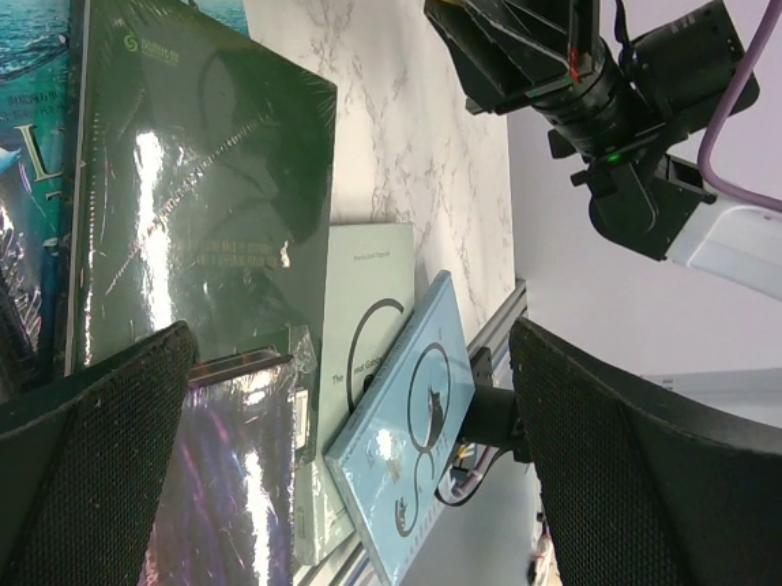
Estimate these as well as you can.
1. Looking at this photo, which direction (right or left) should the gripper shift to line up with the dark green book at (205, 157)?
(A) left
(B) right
(A) left
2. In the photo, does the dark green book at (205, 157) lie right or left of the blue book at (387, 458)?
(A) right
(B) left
(B) left
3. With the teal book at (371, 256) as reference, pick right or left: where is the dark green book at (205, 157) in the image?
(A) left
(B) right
(A) left
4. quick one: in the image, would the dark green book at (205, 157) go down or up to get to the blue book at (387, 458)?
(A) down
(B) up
(A) down
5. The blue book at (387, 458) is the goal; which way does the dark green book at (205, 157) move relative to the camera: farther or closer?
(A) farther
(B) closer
(A) farther
